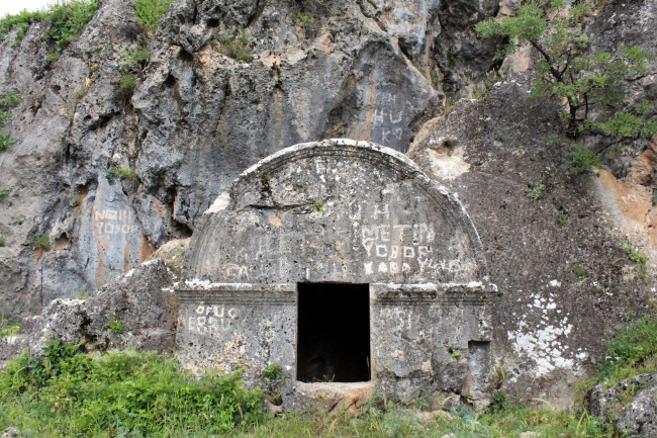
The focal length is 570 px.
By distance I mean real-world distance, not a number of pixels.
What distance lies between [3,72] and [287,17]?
4.71m

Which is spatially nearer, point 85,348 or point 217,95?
point 85,348

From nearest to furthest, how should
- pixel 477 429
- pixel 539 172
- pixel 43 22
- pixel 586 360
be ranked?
pixel 477 429 → pixel 586 360 → pixel 539 172 → pixel 43 22

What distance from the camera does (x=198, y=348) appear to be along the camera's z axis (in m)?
5.48

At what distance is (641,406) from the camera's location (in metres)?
4.49

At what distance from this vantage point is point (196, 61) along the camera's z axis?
7578 mm

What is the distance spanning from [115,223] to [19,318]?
6.06 ft

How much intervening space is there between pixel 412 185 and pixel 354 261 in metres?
0.95

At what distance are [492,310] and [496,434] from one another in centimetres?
176

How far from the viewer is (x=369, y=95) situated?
778 centimetres

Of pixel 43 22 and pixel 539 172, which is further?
pixel 43 22

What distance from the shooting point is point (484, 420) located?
17.0 feet

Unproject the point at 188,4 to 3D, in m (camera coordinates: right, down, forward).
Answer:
(-1.89, -2.89, 7.73)

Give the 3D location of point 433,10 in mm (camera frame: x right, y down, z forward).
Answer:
(1527, -3040, 8359)

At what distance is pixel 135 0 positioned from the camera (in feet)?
29.0

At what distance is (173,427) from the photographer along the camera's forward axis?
4.87m

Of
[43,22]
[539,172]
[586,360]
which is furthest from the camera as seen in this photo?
[43,22]

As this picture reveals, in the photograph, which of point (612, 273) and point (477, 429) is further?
point (612, 273)

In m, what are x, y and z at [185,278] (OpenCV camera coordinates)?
(-1.39, 0.58, 5.57)

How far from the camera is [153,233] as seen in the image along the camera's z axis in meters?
7.94

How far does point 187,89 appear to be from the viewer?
7.56 meters

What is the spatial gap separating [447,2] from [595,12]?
7.49 ft

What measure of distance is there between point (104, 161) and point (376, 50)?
4.15m
